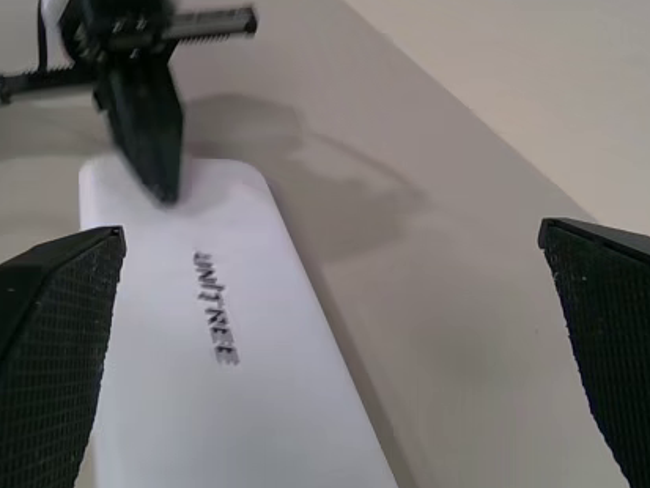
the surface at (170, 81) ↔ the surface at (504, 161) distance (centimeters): 20.1
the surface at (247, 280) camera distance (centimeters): 25.5
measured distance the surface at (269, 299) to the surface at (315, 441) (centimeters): 6.2
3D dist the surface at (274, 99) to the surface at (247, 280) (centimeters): 18.4
